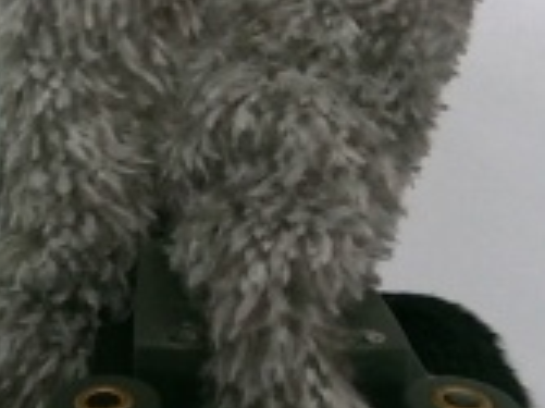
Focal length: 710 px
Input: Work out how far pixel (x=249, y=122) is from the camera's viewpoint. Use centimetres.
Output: Close to 8.6 centimetres.
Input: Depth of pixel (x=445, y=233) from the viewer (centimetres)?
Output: The depth is 21.1 centimetres.
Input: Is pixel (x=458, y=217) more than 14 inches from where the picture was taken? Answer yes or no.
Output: No
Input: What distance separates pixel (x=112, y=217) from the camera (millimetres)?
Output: Looks like 91 millimetres.
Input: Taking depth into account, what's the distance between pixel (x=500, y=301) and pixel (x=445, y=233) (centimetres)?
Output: 2.4 centimetres
